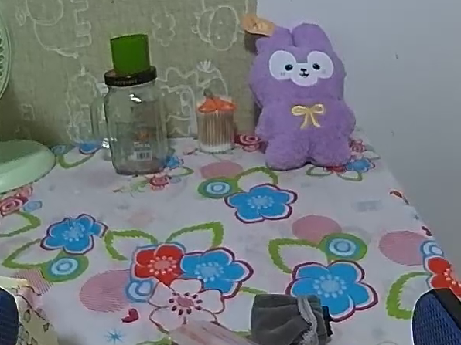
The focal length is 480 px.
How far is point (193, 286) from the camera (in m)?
0.426
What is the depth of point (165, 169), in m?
0.675
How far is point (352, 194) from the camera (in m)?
0.567
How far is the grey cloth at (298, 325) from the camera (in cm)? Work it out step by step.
Actual size ≈ 5.9 cm
Endpoints: (250, 323), (331, 328)
Size in the image = √((331 - 250)² + (328 - 323)²) = 81 px
Depth = focal length · actual size / size in the image = 480 · 5.9 / 81 = 35.0 cm
